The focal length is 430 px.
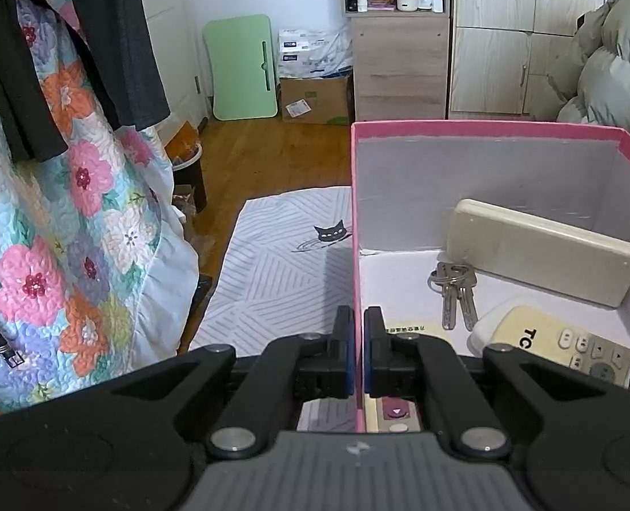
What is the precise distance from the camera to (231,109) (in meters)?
2.302

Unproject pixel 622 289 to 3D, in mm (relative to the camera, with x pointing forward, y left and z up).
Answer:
(242, -213, -29)

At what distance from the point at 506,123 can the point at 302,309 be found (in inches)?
7.27

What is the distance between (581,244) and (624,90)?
817mm

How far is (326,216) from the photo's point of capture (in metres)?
0.367

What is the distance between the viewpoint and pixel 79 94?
2.576ft

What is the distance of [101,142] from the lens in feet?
2.820

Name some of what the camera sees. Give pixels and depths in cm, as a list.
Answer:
- pink box (488, 127): 25.0 cm

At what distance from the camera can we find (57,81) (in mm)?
718

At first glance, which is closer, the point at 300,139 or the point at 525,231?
the point at 525,231

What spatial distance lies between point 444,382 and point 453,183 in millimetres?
226

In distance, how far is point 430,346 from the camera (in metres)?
0.098

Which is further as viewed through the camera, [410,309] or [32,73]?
[32,73]

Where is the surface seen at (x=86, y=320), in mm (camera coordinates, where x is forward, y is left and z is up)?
(738, 443, -133)

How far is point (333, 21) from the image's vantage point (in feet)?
6.258

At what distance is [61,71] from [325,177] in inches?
47.18

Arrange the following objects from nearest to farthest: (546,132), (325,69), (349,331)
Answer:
1. (349,331)
2. (546,132)
3. (325,69)

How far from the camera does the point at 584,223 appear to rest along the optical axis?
0.960 ft
